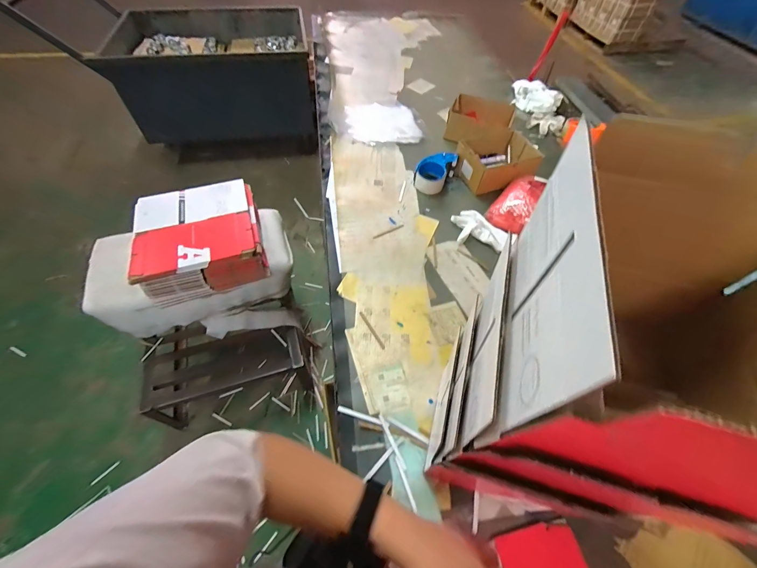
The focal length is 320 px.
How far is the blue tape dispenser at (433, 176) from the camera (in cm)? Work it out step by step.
Opposite edges: (415, 168), (454, 168)
Actual size ≈ 11.6 cm
Size in pixels = 454 - 415 = 39 px
Distance = focal length * actual size / size in pixels = 320 * 11.6 / 39 = 95.2 cm
